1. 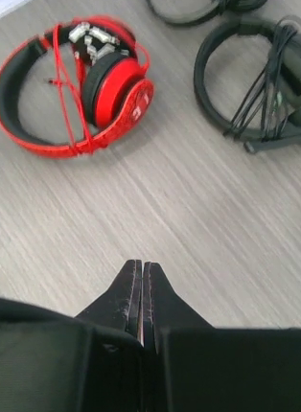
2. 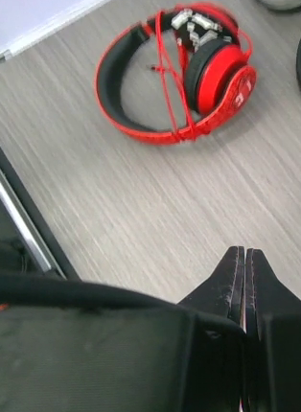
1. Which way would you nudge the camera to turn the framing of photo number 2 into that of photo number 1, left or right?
Right.
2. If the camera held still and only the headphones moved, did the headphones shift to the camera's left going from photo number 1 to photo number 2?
No.
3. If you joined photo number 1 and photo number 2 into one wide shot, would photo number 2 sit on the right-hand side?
No.
